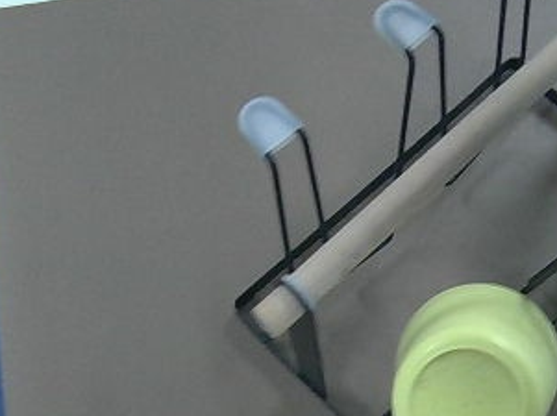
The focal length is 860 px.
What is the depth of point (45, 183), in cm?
51.1
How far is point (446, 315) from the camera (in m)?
0.351
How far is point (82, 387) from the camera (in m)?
0.481
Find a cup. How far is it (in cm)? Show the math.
Pixel: (476, 378)
Endpoints: (397, 368), (556, 391)
Span in the image = √((556 - 397)² + (391 - 368)²) = 161 px
Actual span ≈ 6.6 cm
Distance = focal length · actual span / span in the image = 860 · 6.6 / 161 = 35.3 cm
